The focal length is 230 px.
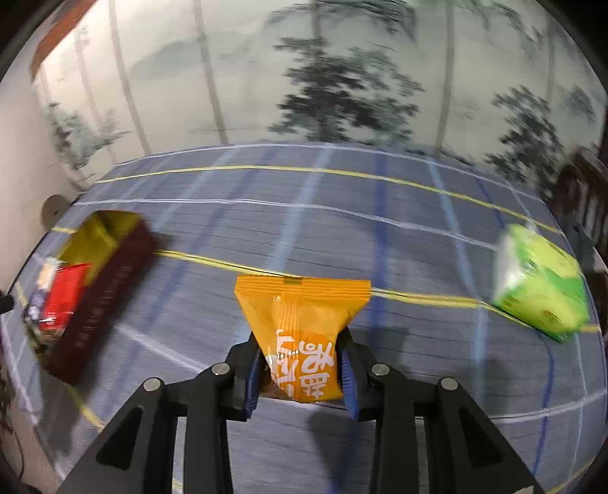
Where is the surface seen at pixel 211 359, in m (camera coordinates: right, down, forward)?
(-0.073, 0.080, 0.171)

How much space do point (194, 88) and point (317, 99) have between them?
0.575 metres

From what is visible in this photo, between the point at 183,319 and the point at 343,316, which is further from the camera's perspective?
the point at 183,319

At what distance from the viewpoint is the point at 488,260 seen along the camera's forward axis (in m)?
0.213

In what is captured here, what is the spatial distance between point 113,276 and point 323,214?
0.866ft

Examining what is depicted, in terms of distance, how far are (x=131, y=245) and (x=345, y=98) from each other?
838 mm

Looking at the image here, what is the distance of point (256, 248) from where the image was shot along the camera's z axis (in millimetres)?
250

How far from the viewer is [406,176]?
13.22 inches

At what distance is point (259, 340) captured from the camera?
9.2 centimetres

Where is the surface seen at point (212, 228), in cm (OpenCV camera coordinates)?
(-10.9, -4.3, 27.9)

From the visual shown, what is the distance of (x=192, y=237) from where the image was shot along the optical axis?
0.273m

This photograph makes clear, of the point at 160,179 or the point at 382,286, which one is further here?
the point at 160,179

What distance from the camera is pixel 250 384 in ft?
0.231

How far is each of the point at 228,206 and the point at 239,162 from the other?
15.2cm

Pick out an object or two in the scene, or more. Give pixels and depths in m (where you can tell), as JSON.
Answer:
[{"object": "green tissue pack", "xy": [540, 289]}, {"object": "orange snack packet", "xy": [300, 331], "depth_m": 0.093}, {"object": "tin", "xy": [103, 281], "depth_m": 0.191}]

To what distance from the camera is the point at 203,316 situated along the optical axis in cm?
19.8

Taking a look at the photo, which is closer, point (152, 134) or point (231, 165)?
point (231, 165)

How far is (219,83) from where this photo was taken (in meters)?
0.743
